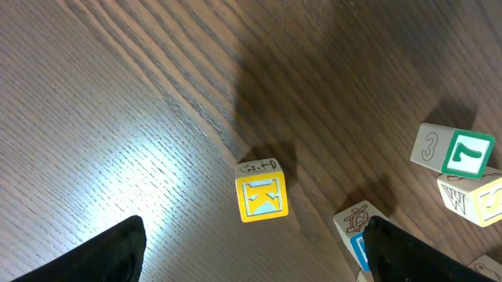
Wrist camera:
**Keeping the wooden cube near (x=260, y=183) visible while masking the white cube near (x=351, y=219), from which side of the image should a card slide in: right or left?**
Right

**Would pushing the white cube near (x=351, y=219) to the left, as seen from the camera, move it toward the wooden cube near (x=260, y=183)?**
Yes

